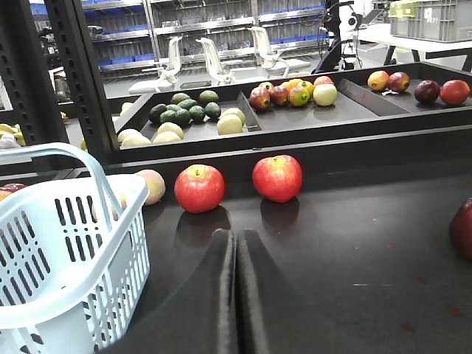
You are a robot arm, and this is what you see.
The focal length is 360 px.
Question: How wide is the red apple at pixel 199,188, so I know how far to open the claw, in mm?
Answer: Around 97mm.

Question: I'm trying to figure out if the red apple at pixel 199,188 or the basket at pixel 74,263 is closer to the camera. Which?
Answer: The basket.

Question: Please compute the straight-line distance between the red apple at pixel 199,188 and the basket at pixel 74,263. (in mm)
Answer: Around 240mm.

